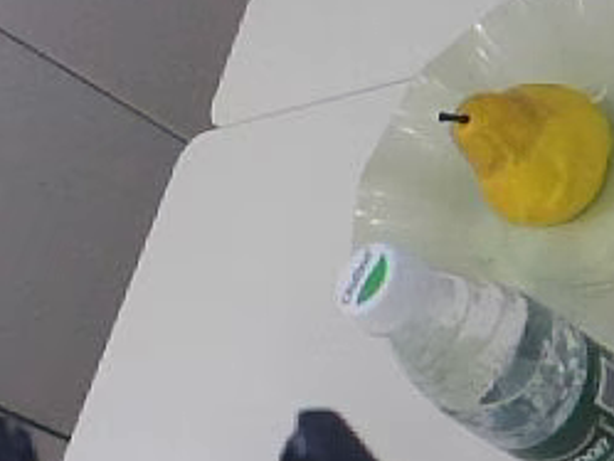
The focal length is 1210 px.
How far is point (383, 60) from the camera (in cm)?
85.8
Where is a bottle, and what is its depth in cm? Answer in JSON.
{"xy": [501, 363], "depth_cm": 45.8}
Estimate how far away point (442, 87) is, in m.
0.701
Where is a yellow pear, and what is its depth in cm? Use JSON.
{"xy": [533, 141], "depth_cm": 60.0}
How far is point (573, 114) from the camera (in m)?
0.609
